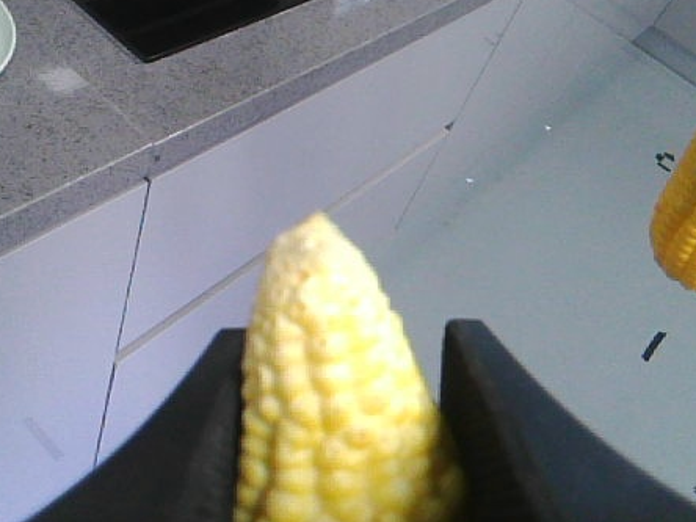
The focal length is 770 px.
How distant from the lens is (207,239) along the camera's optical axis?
0.909 meters

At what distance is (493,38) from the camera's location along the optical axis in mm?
1237

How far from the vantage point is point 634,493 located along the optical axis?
78 millimetres

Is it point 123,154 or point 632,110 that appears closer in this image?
point 123,154

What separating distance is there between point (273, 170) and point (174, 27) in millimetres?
215

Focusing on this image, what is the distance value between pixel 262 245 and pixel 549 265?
43.03 inches

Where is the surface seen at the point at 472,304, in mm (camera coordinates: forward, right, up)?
(1810, 288, -99)

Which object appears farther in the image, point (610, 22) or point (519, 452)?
point (610, 22)

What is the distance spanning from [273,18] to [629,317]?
142.4 cm

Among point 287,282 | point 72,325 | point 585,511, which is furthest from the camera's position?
point 72,325

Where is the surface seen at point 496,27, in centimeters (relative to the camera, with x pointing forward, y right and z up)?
(120.8, 23.7, 37.3)

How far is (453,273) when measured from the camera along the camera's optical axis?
6.072 feet

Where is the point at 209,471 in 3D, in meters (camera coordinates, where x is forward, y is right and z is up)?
(0.080, -0.014, -0.021)

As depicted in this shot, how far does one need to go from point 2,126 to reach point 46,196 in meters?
0.080

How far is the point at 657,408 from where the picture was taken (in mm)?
1783

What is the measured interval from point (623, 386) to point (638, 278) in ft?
1.216

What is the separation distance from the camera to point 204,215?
0.851 meters

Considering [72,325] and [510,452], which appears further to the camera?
[72,325]

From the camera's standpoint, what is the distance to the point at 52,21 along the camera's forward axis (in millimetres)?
711

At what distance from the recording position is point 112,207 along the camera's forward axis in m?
0.692

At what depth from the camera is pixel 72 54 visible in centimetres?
69.4

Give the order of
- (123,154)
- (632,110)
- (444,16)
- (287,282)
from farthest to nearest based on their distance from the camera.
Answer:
(632,110)
(444,16)
(123,154)
(287,282)

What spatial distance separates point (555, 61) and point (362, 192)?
0.755 metres
